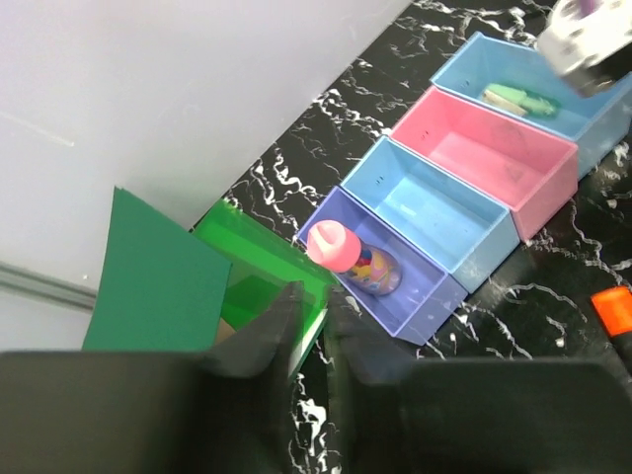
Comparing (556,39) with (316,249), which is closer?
(556,39)

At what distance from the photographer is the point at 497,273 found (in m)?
0.378

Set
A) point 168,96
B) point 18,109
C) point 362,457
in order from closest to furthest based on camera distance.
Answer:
1. point 362,457
2. point 18,109
3. point 168,96

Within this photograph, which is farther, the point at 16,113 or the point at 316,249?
the point at 16,113

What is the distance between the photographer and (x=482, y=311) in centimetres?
37.1

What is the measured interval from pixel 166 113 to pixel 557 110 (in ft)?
1.620

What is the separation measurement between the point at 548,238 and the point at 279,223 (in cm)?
34.8

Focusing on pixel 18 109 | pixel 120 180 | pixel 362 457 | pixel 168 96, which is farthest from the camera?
pixel 120 180

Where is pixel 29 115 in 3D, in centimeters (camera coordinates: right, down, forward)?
(-35.5, -15.5, 46.9)

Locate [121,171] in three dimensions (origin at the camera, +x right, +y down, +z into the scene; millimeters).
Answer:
(-291, -103, 570)

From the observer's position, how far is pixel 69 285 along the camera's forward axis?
642 millimetres

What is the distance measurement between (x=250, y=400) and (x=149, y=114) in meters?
0.574

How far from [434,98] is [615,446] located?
0.447m

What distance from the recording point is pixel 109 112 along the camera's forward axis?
51.0 centimetres

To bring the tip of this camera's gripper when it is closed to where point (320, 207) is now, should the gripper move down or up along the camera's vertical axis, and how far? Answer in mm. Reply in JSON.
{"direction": "up", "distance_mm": 56}

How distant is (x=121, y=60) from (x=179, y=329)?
0.346 meters

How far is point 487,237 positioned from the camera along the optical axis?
329mm

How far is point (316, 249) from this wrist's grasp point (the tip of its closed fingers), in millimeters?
190

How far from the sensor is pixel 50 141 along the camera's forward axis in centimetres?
49.8

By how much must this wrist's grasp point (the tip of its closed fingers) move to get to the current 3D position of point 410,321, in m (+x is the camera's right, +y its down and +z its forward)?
(0.083, 0.051, 0.188)

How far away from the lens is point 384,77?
58.0cm

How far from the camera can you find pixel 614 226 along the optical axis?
338 millimetres

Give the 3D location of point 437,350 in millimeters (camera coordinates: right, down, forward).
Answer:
(119, 108, 380)

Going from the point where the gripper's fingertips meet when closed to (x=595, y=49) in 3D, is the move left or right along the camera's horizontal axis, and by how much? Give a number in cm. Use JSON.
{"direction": "right", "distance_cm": 12.2}

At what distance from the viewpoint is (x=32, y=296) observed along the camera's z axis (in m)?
0.591

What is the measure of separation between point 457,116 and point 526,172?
0.318 ft
